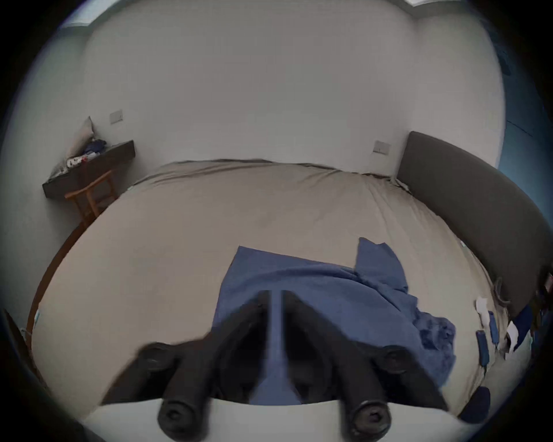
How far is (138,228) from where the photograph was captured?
17.36 inches

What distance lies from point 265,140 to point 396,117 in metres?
1.090

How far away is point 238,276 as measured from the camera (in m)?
0.354

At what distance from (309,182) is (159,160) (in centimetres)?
112.2

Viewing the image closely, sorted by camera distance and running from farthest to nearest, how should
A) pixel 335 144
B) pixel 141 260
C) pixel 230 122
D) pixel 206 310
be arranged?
pixel 335 144 > pixel 230 122 > pixel 141 260 > pixel 206 310

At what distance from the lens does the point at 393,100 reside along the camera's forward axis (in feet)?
2.693

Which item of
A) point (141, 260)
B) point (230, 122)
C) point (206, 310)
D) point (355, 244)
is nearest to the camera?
point (206, 310)

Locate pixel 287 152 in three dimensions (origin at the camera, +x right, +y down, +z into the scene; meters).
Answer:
(0.078, -0.485, 1.085)

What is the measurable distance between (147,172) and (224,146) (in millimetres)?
710

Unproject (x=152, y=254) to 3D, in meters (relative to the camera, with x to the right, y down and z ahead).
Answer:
(-0.348, 0.092, 0.366)

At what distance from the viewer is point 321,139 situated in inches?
40.95

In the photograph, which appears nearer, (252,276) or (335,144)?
(252,276)

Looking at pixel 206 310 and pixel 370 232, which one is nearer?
pixel 206 310

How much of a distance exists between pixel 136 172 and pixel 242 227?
1286 millimetres

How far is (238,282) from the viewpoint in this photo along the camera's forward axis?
342 mm

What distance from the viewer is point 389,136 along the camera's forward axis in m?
1.008

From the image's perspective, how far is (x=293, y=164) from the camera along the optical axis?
3.732ft

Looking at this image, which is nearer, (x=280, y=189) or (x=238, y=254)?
(x=238, y=254)

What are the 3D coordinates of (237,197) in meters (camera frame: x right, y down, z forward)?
(-0.160, -0.099, 0.656)

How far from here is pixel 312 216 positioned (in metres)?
0.590

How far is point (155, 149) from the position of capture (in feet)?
3.104

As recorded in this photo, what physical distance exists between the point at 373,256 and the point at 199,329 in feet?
1.635

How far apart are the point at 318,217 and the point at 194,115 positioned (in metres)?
1.030
